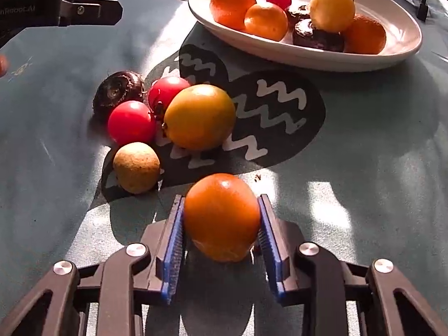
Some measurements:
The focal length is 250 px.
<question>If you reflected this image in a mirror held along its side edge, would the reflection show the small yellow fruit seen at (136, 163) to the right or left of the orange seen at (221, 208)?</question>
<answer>Right.</answer>
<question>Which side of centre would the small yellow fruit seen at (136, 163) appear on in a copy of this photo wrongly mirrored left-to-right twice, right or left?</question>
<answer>Left.</answer>
